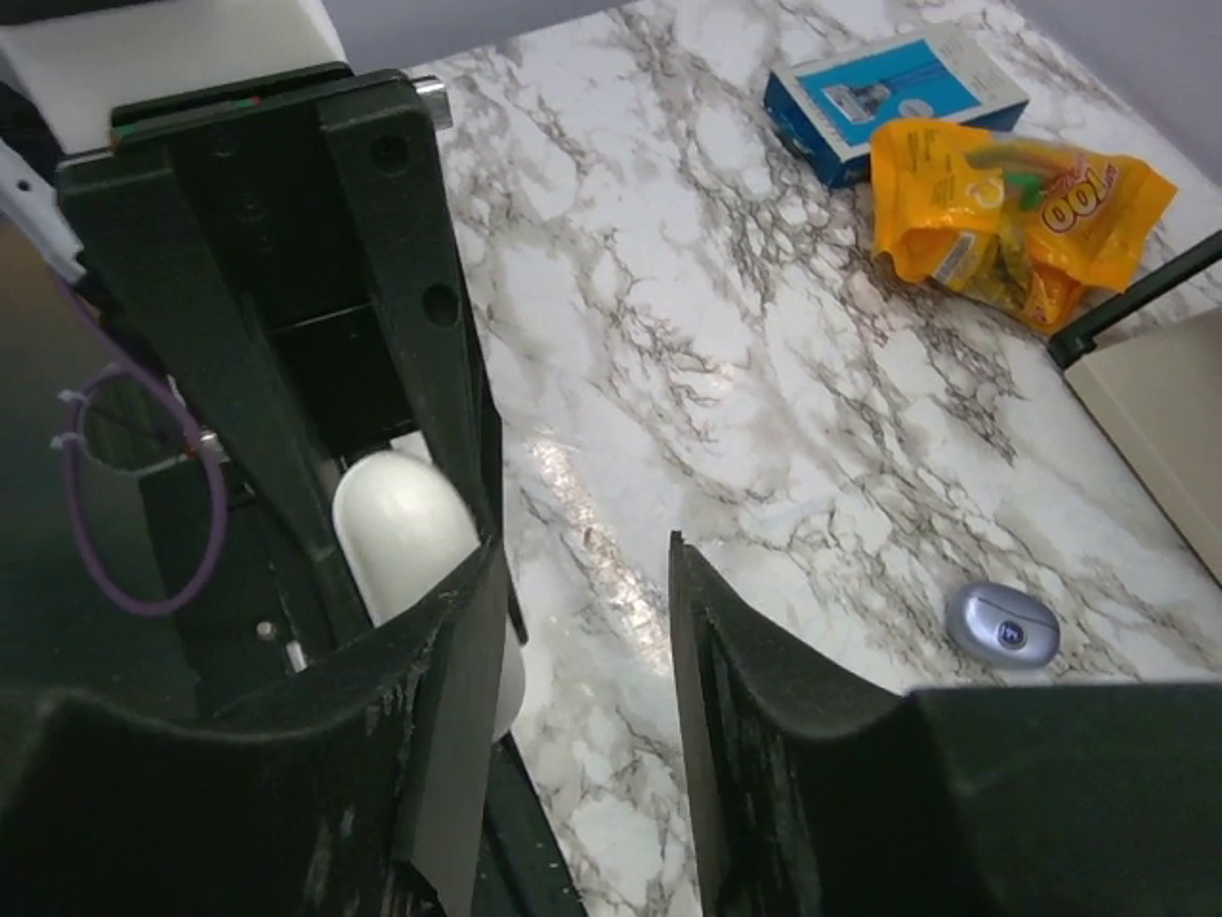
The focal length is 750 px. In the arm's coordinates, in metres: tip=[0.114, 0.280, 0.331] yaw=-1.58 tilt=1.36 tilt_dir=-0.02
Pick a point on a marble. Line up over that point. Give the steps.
Marble: pixel (711, 367)
Going straight down, the gripper lands at: (588, 757)
Offset right in the image ≈ 0.086 m
Offset up in the image ≈ 0.260 m
Image right, in the arm's axes = (cos(yaw), sin(yaw)) = (cos(-1.58), sin(-1.58)) = (-0.009, -1.000)
Image up, in the arm's axes = (-sin(yaw), cos(yaw)) = (1.000, -0.009)
Move = offset right × image right + offset up × image up = 0.086 × (-0.009, -1.000) + 0.260 × (1.000, -0.009) = (0.259, -0.088) m
Target = tip + move = (0.114, 0.280) + (0.259, -0.088) = (0.373, 0.192) m
Length of the move = √(0.259² + (-0.088)²) = 0.274 m
Lined up already (within 0.02 m)? 0.274 ≥ 0.02, so no
